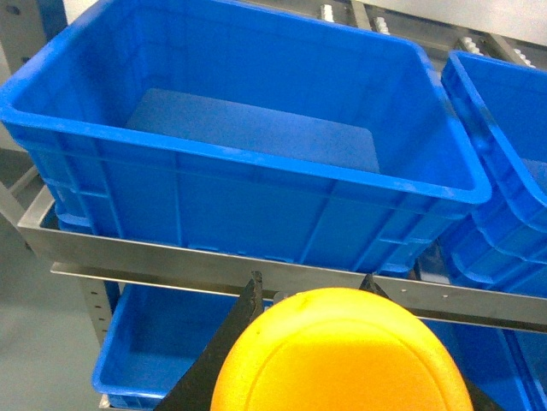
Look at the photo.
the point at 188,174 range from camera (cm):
27.9
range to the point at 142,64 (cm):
52.5
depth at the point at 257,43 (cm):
50.6
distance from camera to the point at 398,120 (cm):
50.7
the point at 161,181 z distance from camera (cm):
28.8
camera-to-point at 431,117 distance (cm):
41.5
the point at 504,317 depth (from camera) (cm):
45.2
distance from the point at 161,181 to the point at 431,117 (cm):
32.6
